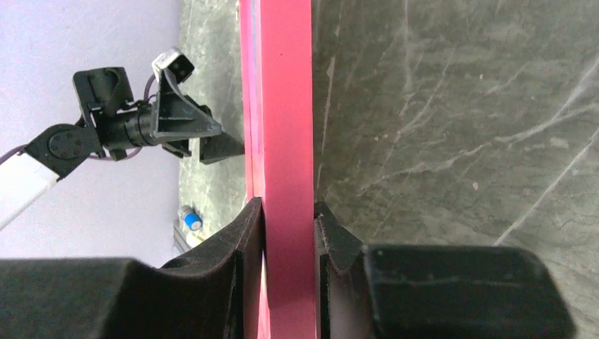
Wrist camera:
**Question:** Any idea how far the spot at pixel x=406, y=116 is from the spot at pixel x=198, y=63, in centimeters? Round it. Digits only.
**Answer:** 48

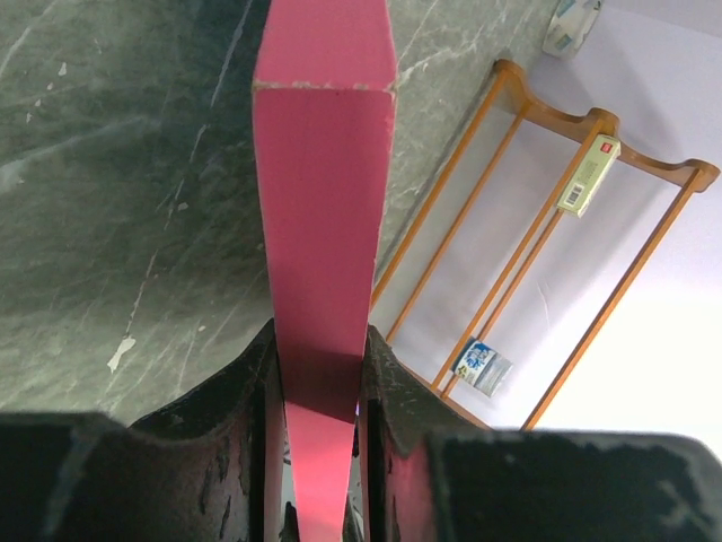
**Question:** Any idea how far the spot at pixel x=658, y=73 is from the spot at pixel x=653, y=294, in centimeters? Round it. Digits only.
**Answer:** 35

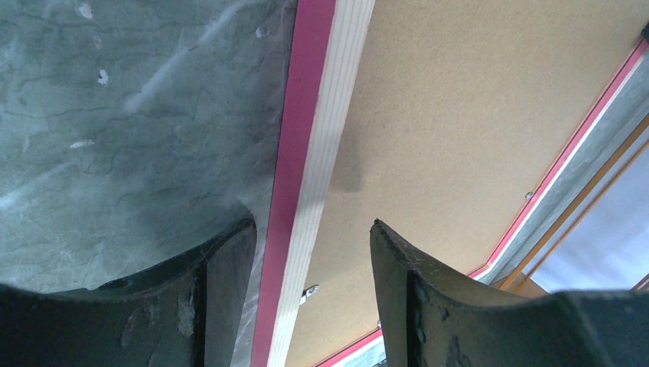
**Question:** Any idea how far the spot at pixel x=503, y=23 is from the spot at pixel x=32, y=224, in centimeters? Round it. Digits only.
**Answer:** 20

